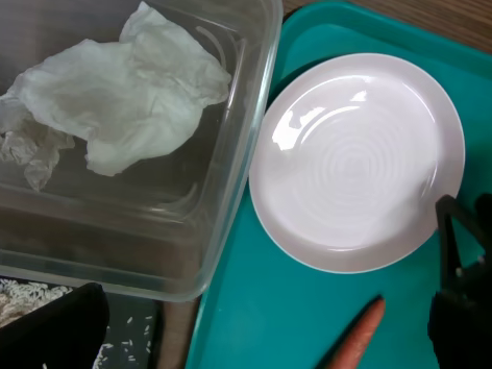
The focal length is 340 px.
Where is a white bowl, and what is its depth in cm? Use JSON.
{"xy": [358, 165], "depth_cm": 29.8}
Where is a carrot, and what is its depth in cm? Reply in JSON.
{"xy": [353, 338], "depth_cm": 32.9}
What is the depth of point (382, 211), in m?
0.312
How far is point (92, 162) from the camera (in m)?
0.232
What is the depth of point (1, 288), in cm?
28.2
